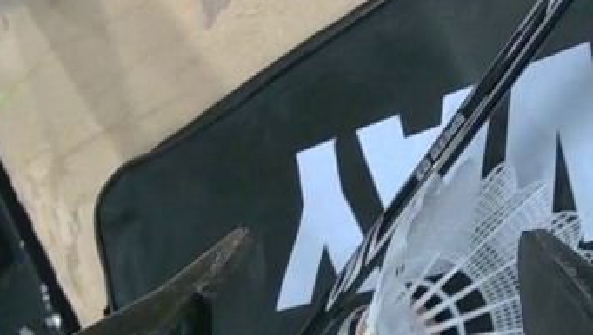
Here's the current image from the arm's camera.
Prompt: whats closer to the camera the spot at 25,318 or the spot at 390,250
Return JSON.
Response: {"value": "spot at 390,250"}

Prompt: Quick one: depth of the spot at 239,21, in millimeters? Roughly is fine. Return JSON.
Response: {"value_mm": 265}

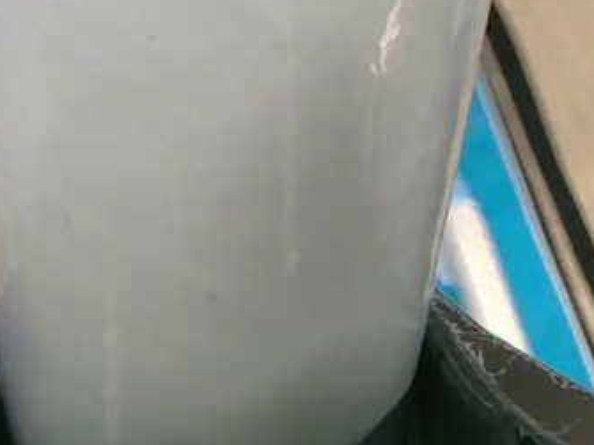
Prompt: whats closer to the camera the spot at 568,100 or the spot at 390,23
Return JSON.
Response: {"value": "spot at 390,23"}

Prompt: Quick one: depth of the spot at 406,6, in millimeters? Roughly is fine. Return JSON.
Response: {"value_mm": 66}

